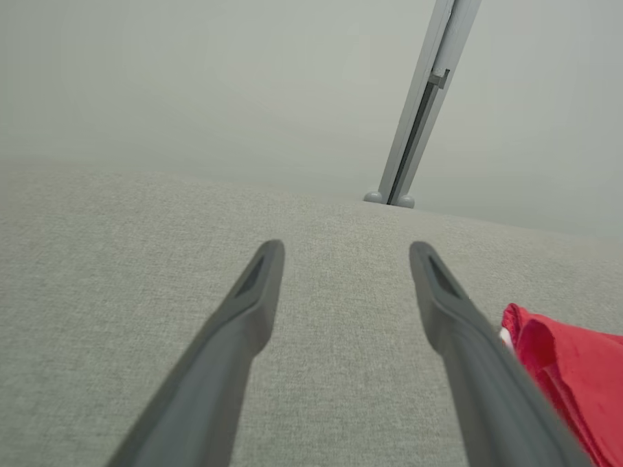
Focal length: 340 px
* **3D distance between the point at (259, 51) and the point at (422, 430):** 583mm
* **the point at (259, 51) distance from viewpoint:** 566mm
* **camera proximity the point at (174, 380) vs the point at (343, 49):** The point at (174, 380)
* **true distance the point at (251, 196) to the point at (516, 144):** 585mm
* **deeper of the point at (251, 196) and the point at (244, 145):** The point at (244, 145)
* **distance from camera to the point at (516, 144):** 653mm
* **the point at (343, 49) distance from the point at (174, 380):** 605mm
